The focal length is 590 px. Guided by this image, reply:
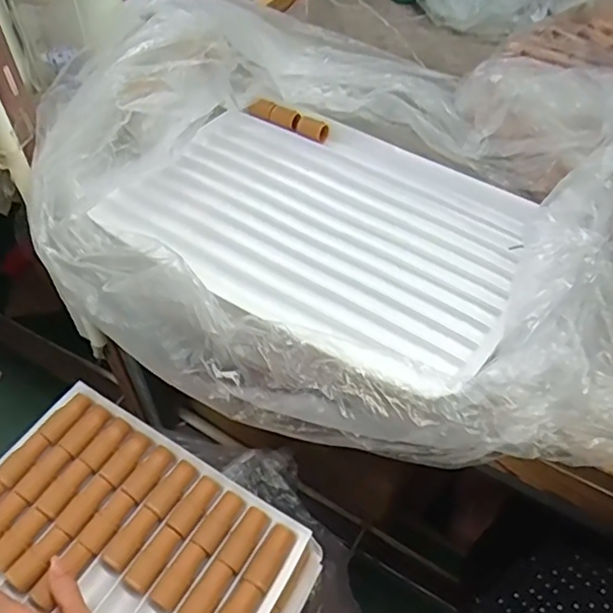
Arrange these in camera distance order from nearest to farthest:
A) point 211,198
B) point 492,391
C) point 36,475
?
point 492,391
point 36,475
point 211,198

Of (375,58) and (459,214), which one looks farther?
(375,58)

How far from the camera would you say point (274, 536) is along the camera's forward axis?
562 millimetres

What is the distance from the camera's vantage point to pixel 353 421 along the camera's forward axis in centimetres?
44.7

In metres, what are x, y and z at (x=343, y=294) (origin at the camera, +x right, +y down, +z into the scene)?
(0.035, -0.011, 0.552)

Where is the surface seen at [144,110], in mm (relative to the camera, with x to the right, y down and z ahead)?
(-147, -179, 539)

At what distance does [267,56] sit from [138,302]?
15.41 inches

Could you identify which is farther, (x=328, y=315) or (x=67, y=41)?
(x=67, y=41)

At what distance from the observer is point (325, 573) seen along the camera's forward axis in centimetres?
64.4

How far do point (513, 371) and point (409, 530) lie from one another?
0.676m

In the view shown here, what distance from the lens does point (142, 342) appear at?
48.3 centimetres

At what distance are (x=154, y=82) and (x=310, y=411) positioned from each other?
1.077 ft

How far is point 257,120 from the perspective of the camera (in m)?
0.773

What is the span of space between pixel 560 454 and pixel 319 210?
0.350 m

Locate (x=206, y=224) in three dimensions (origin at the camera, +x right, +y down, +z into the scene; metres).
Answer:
(-0.105, -0.086, 0.619)

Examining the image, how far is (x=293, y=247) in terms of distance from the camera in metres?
0.602

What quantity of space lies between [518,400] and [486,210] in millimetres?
287

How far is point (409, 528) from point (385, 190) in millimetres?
642

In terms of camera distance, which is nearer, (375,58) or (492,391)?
(492,391)

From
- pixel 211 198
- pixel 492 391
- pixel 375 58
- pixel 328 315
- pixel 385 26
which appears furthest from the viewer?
pixel 385 26

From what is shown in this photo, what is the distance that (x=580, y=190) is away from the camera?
55.5 cm

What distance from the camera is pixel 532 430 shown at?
17.57 inches

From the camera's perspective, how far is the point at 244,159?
2.351 ft
